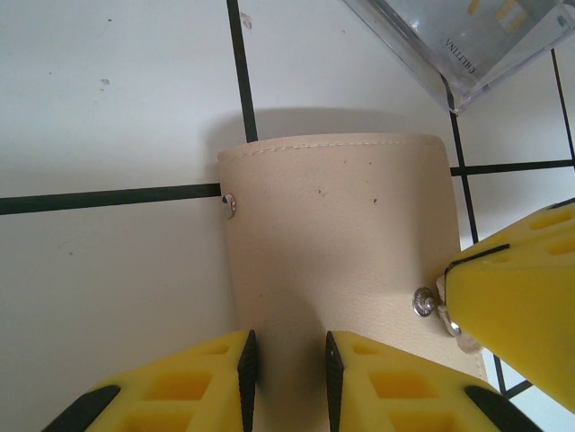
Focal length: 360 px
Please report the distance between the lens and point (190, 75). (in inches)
Roughly 4.2 in.
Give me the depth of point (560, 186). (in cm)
Roughly 19.5 cm.
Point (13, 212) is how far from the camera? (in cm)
Roughly 8.4 cm.
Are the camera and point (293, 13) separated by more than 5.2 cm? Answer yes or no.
Yes.
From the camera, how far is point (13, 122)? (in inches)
Roughly 3.4 in.
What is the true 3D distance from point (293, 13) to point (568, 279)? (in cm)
Roughly 11.6 cm.
